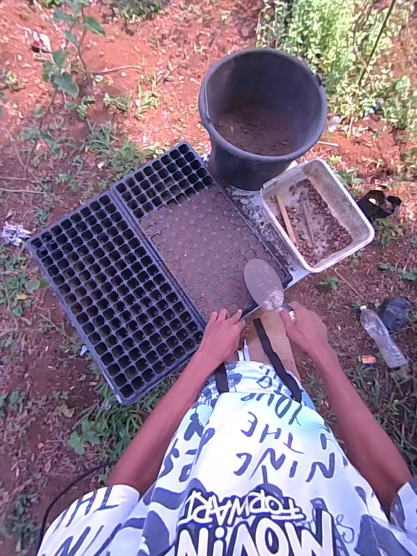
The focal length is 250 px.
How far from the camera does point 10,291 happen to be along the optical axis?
1.574 m

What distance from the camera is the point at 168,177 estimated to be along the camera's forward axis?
0.751 m

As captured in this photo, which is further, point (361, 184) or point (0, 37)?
point (0, 37)

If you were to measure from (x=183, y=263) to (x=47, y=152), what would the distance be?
1543mm

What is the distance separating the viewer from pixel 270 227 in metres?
0.763

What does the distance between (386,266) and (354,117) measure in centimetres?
95.3

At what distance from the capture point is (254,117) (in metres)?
0.752

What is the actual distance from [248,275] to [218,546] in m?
0.512

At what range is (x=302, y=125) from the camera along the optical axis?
662 millimetres

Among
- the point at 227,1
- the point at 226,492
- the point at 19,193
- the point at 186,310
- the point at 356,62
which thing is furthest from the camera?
the point at 227,1

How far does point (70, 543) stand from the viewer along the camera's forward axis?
0.284 m

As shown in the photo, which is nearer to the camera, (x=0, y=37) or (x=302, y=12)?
(x=302, y=12)

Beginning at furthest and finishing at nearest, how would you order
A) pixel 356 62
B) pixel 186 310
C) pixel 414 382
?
pixel 356 62
pixel 414 382
pixel 186 310

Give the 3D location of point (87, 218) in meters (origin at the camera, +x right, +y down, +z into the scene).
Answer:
(-0.347, -0.176, 0.735)

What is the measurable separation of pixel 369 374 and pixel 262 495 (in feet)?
4.405

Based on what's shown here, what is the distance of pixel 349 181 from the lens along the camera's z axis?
1373mm

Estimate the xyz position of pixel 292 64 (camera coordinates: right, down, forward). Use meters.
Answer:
(0.214, -0.541, 0.613)

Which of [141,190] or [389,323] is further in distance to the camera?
[389,323]

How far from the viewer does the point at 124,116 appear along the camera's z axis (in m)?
1.608

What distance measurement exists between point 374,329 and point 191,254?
1.155m

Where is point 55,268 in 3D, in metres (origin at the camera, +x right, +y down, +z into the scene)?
(-0.422, -0.028, 0.712)

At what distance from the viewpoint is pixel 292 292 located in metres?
1.450

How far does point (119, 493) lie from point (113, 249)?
547 mm
